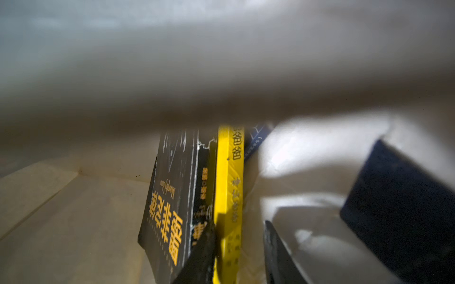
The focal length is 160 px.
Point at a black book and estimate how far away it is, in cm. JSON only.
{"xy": [170, 197], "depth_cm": 13.7}
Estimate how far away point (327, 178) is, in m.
0.083
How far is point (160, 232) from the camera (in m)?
0.142
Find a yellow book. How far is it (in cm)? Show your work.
Pixel: (229, 186)
Edge pixels: (214, 204), (242, 205)
Apparent size = sqrt((242 - 214)^2 + (205 - 204)^2) = 28 px
Actual size ≈ 1.8 cm
Depth = focal length * actual size / apparent size = 160 * 1.8 / 28 = 10.3 cm
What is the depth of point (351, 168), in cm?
7.6
